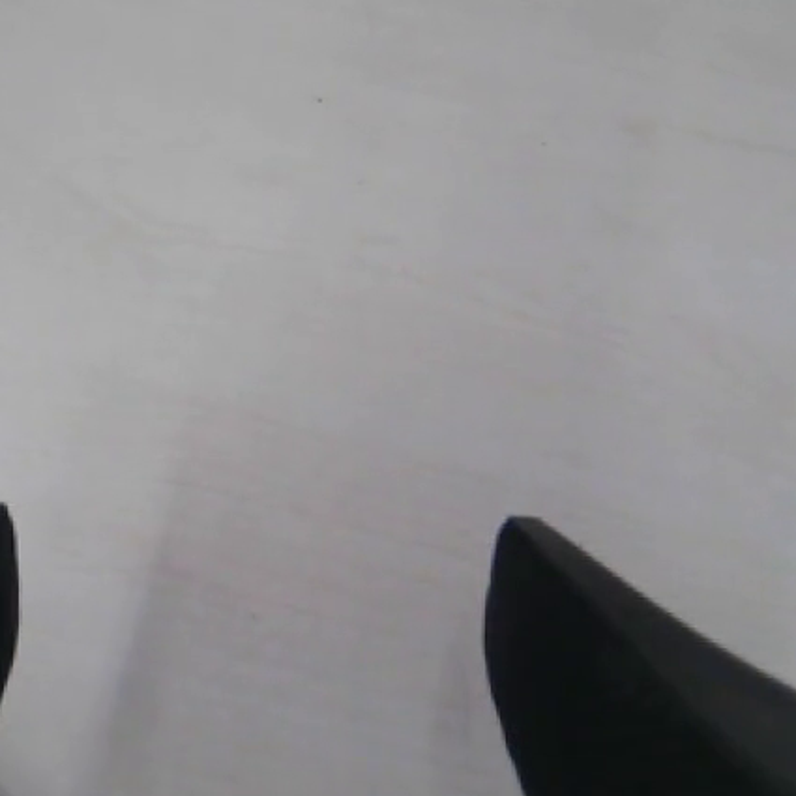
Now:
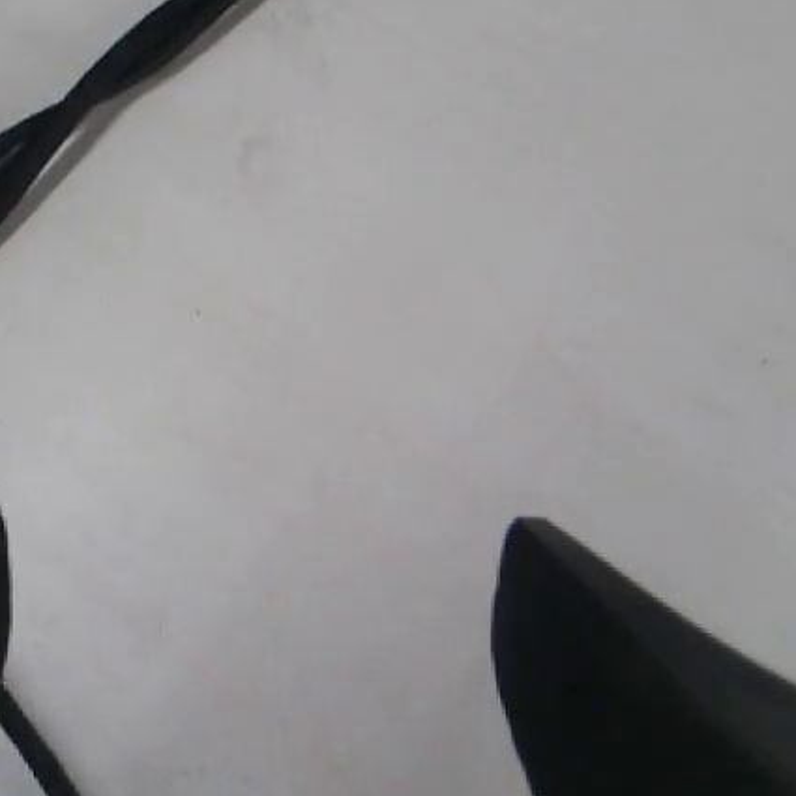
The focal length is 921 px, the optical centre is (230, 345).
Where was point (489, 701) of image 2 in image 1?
[103, 631]
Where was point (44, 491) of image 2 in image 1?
out of view
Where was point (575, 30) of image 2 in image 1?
out of view
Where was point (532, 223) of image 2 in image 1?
[21, 25]
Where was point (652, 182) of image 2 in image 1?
out of view
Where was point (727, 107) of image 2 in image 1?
out of view
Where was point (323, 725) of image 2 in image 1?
out of view
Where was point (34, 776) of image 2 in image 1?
out of view
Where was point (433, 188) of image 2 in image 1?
out of view
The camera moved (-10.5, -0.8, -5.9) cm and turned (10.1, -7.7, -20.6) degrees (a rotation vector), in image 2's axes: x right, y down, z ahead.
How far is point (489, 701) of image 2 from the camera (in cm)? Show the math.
Same point in image 1: (103, 631)
Lens distortion: small
Corrected for the turn = (103, 631) rotated by (-10.1, 7.7, 20.6) degrees = (94, 765)
Disparity in x = 94 - 489 = -395 px
Pixels from centre = 94 - 230 = -136 px
Depth = (focal length × move right - pixels from centre × move ahead) / disparity = (921 × (-10.5) - (-136) × (-5.9)) / (-395) = (-9670.5 - 802.4) / (-395) = -10472.9 / (-395) = 26.5 cm
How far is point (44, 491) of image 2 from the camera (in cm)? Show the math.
Same point in image 1: out of view, so can't triangulate
Estimated depth ≈ 27.3 cm
